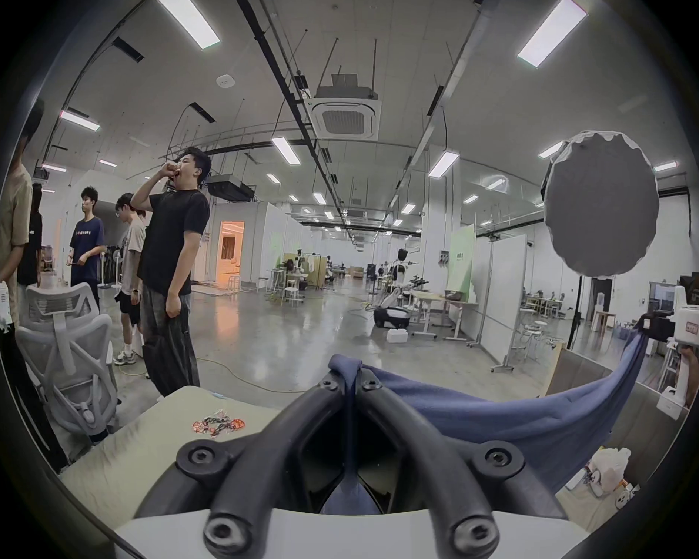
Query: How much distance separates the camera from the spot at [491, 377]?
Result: 1.999 m
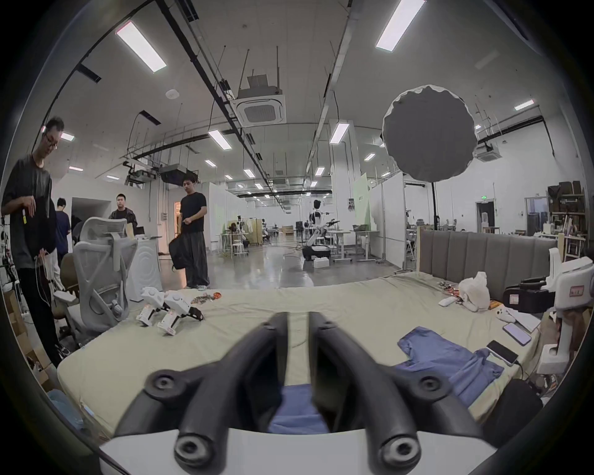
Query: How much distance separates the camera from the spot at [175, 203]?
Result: 6.337 m
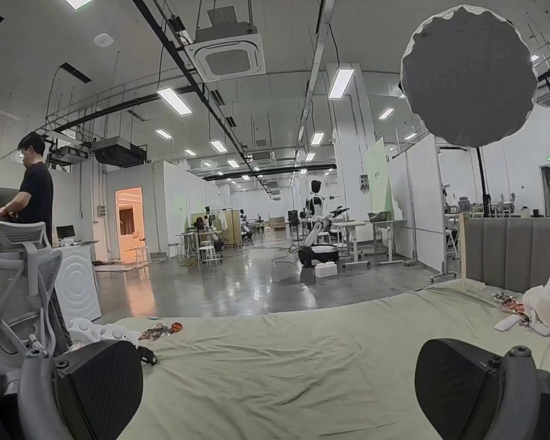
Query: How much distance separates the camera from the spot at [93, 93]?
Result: 5.294 m
